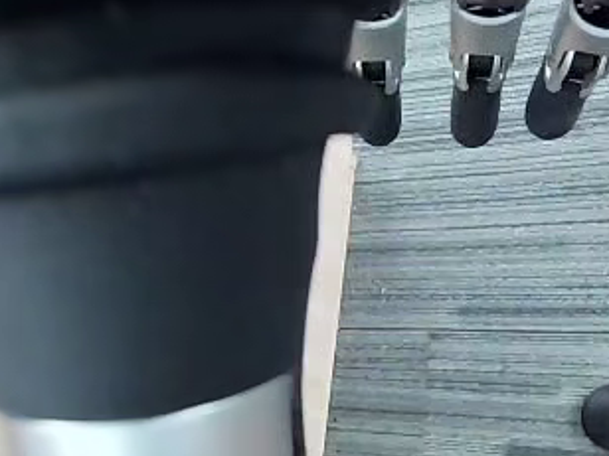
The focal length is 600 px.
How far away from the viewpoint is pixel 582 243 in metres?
0.593

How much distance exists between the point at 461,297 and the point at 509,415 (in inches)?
5.41

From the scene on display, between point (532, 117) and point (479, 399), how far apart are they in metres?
0.478

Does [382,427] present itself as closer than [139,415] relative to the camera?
No

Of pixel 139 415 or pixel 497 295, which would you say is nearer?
pixel 139 415

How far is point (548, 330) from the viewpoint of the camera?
0.583 metres

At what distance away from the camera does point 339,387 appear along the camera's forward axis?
0.678 meters

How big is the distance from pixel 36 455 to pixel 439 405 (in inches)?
23.95

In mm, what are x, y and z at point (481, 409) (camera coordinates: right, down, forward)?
(184, 190, 591)

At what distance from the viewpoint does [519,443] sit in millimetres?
563

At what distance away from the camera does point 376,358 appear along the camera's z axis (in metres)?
0.668

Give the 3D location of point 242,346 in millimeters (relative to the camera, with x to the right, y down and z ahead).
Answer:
(-6, 11, 56)

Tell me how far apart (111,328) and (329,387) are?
25.88 inches

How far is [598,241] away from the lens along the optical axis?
1.924ft

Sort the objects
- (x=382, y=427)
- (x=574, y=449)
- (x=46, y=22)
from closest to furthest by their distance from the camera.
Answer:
(x=46, y=22)
(x=574, y=449)
(x=382, y=427)

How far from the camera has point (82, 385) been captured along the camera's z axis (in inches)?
2.06

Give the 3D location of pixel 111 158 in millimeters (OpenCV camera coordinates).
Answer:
(-14, -5, 47)

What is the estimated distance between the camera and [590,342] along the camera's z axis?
0.559 metres

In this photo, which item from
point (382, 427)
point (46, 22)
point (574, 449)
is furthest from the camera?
point (382, 427)

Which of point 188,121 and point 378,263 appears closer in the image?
point 188,121

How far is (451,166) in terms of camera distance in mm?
696

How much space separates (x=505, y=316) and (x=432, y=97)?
292 millimetres
